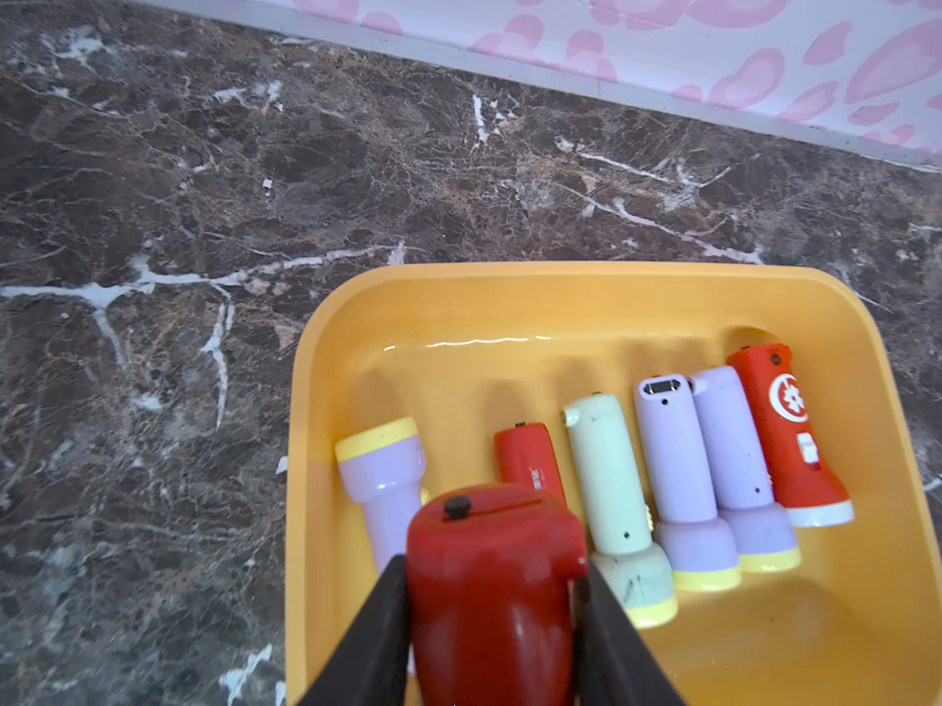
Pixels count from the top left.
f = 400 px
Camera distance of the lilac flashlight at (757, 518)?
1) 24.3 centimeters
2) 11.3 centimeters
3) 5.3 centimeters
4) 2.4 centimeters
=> 1
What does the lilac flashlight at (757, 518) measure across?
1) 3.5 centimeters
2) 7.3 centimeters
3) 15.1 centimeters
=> 1
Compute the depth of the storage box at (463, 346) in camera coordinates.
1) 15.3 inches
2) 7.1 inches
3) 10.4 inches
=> 3
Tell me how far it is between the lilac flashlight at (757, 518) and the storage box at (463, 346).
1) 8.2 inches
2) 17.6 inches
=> 1
